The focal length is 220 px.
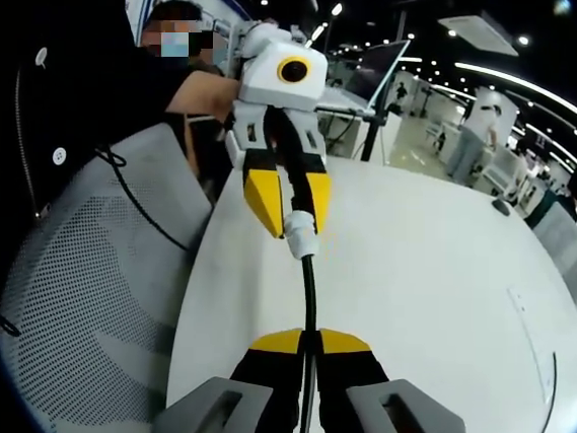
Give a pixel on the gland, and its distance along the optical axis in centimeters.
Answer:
[302, 228], 13.5 centimeters

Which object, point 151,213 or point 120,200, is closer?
point 120,200

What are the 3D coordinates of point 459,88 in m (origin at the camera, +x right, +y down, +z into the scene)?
(4.204, -3.302, 3.345)

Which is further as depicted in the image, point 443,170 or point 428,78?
point 428,78

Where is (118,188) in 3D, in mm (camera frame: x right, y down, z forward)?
(-194, -34, 185)

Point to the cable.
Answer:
[308,283]

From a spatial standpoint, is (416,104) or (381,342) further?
(416,104)

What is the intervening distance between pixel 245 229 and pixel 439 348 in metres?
0.317

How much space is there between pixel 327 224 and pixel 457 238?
30.4 centimetres

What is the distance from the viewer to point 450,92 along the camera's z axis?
3634mm

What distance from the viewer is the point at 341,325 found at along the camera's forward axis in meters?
0.210

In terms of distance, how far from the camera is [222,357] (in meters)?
0.169

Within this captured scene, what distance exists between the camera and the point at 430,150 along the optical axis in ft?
11.537

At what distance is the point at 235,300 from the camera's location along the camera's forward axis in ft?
0.730

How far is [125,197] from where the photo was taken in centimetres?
19.3

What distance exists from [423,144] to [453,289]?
15.144ft

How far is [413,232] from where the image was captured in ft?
1.158

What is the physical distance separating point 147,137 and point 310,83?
0.219 m

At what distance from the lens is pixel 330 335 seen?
0.092 m
